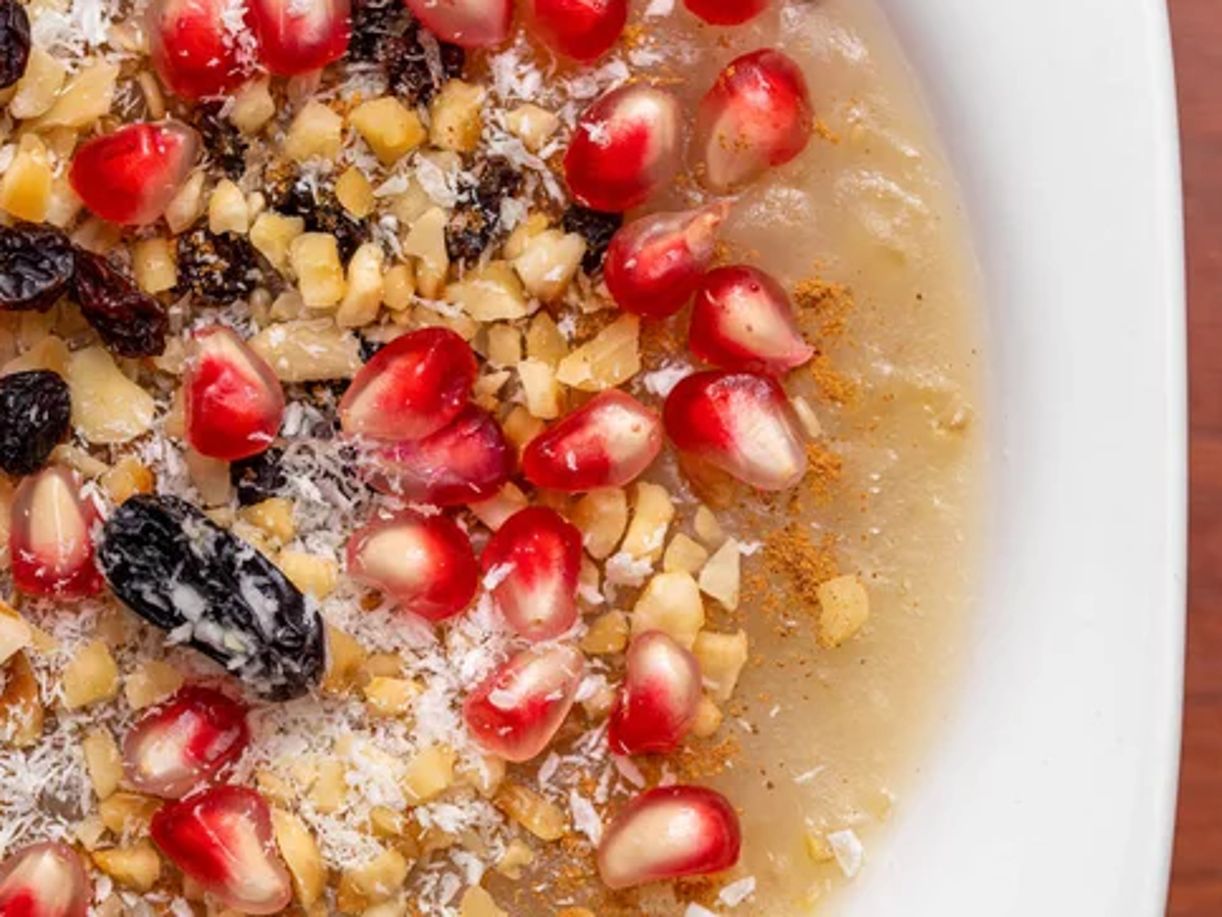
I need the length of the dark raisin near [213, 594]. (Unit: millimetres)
19 mm
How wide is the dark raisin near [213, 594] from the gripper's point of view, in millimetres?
8 mm
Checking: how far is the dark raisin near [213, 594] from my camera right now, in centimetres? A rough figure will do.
17 cm
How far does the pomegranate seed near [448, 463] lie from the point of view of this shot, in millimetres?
176 mm
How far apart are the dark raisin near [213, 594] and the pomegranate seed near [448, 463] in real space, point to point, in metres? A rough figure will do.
0.02 m
